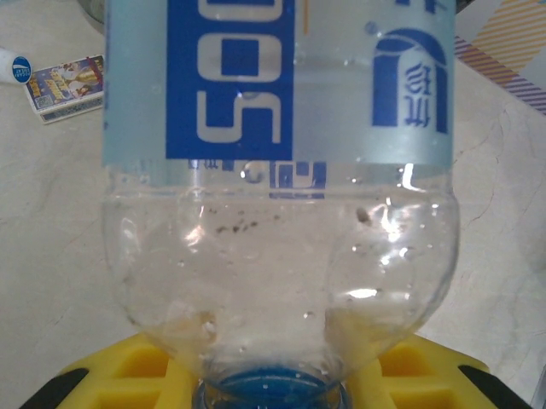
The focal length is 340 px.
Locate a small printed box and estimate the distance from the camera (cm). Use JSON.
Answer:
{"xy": [68, 77], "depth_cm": 35.0}

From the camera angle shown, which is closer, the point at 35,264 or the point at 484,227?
the point at 35,264

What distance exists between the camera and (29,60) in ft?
1.24

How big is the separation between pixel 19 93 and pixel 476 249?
1.684 feet

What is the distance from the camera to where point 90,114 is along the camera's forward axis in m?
0.35

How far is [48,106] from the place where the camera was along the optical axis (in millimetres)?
330

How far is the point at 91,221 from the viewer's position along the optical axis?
302mm

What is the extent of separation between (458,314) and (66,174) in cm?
39.7

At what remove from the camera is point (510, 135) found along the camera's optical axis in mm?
441

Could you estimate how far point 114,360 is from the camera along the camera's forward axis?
6.4cm

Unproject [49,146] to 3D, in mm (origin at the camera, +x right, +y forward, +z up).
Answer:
(-218, 331, 59)

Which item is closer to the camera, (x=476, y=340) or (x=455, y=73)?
(x=476, y=340)

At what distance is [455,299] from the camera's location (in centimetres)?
32.0

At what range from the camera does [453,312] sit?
31.4 centimetres

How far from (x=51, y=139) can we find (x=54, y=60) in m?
0.12

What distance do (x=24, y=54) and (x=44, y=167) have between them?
0.16 m

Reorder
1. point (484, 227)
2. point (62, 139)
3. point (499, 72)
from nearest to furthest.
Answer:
point (62, 139), point (484, 227), point (499, 72)

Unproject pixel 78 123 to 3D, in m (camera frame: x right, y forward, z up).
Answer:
(-0.199, 0.348, 0.086)
